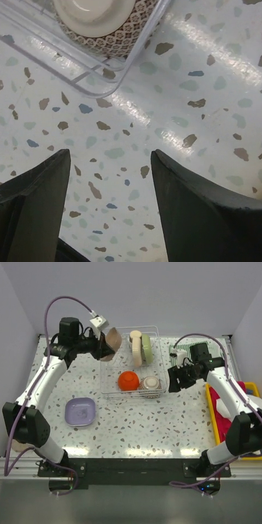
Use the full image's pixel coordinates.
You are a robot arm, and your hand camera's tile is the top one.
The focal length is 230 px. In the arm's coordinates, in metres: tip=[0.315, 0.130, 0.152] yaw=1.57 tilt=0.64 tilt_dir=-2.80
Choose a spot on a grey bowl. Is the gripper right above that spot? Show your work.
Grey bowl: pixel (94, 9)
Where the gripper would land: (138, 109)
Offset right in the picture ≈ -0.026 m
Offset up in the picture ≈ 0.097 m
Picture right, in the arm's axes = (cos(yaw), sin(yaw)) = (cos(1.57), sin(1.57)) = (0.001, 1.000)
Picture up, in the arm's axes = (-sin(yaw), cos(yaw)) = (-1.000, 0.001)
Move = offset right · picture right + offset up · picture up = -0.026 · (0.001, 1.000) + 0.097 · (-1.000, 0.001) = (-0.097, -0.026) m
New position = tip + move = (0.315, 0.130) + (-0.097, -0.026) = (0.218, 0.104) m
Length of the move = √((-0.097)² + (-0.026)²) = 0.100 m
Lined up (within 0.02 m)? 0.100 ≥ 0.02, so no
